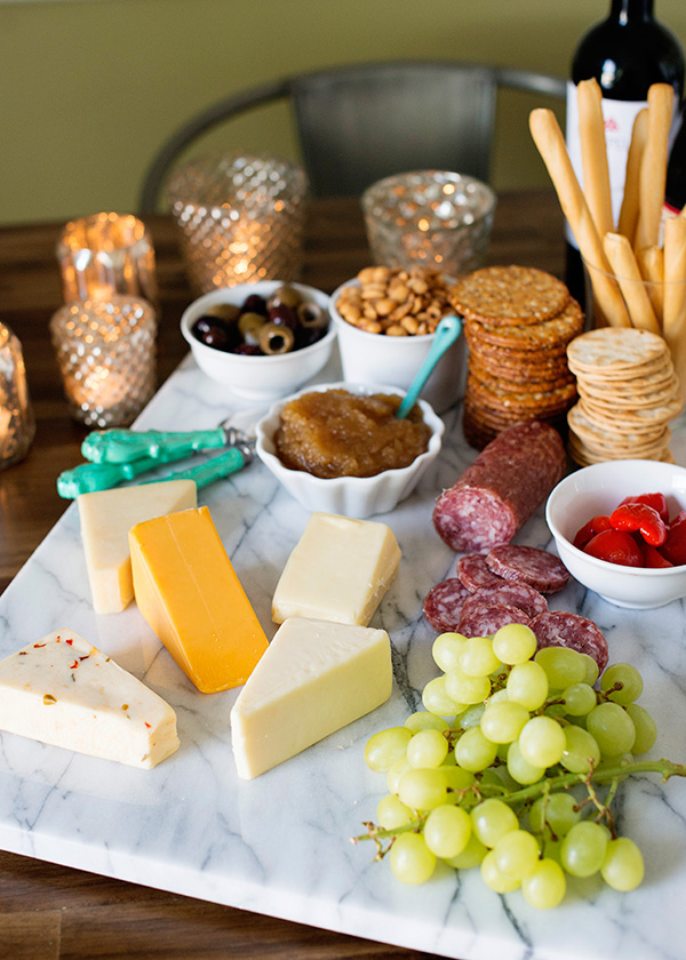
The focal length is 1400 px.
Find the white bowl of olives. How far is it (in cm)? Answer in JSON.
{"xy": [260, 336], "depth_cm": 99.7}
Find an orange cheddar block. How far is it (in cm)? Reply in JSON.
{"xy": [196, 598], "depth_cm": 79.2}
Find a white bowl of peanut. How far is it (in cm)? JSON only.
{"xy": [397, 330], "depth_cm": 95.0}
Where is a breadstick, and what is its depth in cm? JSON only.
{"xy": [577, 213], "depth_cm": 89.8}
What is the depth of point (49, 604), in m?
0.841
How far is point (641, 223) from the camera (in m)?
0.917
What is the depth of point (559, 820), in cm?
68.6
